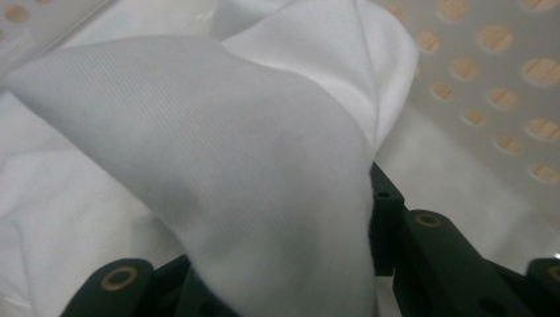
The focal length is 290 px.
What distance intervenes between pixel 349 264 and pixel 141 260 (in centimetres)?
4.9

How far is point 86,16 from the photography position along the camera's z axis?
0.153 meters

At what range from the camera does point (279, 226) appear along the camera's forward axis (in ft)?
0.188

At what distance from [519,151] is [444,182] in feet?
0.100

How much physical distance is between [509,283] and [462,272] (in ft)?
0.063

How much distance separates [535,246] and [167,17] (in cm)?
20.3

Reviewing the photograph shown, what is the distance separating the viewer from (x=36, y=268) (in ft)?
0.339

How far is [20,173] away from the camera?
129 mm

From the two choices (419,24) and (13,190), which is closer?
(419,24)

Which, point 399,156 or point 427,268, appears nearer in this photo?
point 427,268

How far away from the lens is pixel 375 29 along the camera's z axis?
89 mm

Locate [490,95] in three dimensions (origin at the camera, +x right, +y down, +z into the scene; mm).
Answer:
(70, -21, 94)

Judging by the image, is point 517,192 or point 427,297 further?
point 517,192

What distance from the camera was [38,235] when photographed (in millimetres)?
110

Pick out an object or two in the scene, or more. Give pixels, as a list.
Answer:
- white cloth (218, 164)

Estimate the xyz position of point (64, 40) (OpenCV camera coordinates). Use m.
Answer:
(-0.116, -0.064, 0.152)

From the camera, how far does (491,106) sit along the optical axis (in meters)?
0.096

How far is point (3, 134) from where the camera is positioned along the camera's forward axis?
0.146m
